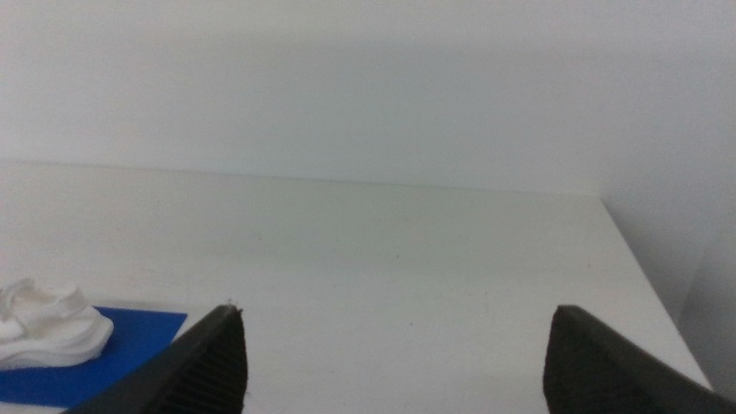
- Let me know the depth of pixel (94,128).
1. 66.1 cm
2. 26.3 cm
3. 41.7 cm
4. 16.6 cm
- 1. 66.1 cm
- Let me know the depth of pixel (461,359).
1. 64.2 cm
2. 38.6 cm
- 2. 38.6 cm
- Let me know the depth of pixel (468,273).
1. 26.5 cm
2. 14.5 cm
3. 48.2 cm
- 3. 48.2 cm
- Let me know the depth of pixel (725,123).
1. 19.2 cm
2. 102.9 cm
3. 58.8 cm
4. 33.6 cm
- 3. 58.8 cm
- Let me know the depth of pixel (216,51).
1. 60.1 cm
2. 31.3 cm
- 1. 60.1 cm
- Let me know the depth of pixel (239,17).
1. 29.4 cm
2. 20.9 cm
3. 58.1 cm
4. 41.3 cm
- 3. 58.1 cm
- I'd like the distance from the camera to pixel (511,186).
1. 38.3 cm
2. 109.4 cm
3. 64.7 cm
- 3. 64.7 cm
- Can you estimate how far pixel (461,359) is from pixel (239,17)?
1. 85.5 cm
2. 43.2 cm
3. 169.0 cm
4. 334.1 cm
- 2. 43.2 cm
